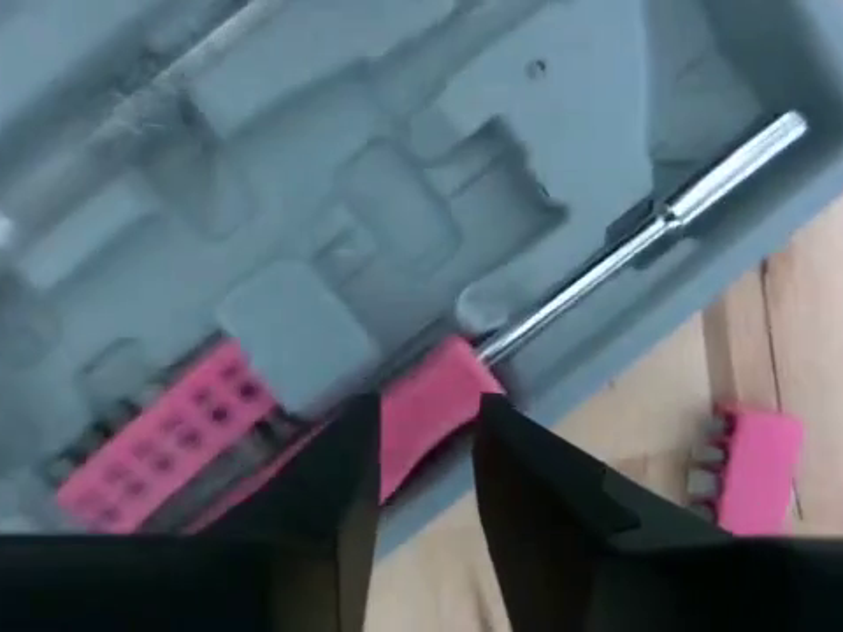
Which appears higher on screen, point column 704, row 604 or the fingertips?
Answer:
The fingertips
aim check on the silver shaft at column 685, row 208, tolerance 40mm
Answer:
No
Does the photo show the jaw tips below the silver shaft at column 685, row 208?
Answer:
Yes
